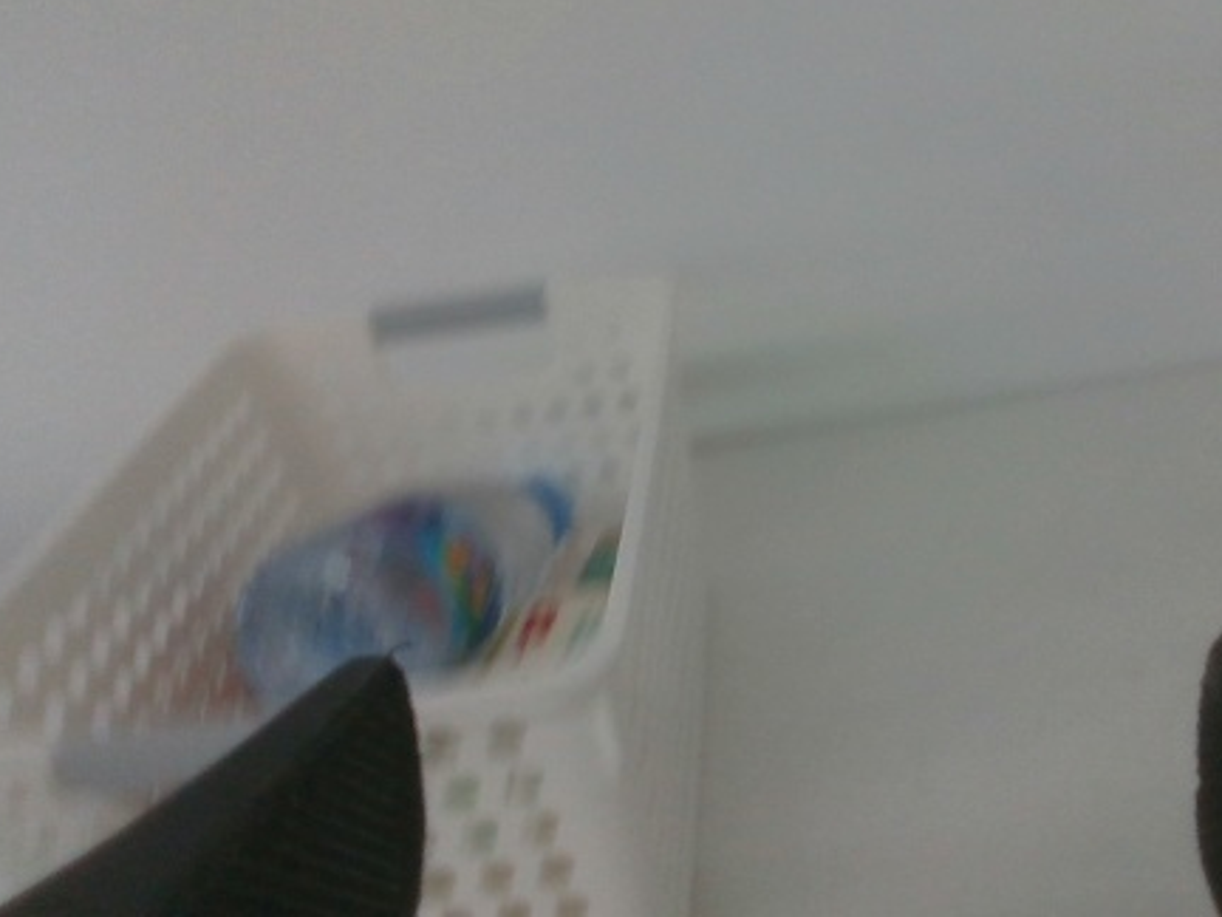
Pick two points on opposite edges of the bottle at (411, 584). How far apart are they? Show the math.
Actual span ≈ 11.3 cm
Opposite edges: (236, 620), (549, 557)
Span in the image = √((549 - 236)² + (620 - 557)²) = 319 px
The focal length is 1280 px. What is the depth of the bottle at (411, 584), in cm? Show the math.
Depth = focal length · actual span / span in the image = 1280 · 11.3 / 319 = 45.3 cm
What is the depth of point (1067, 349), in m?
0.669
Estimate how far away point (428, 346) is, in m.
0.526
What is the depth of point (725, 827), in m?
0.443
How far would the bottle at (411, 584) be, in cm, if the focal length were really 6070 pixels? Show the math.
Depth = focal length · actual span / span in the image = 6070 · 11.3 / 319 = 215.0 cm
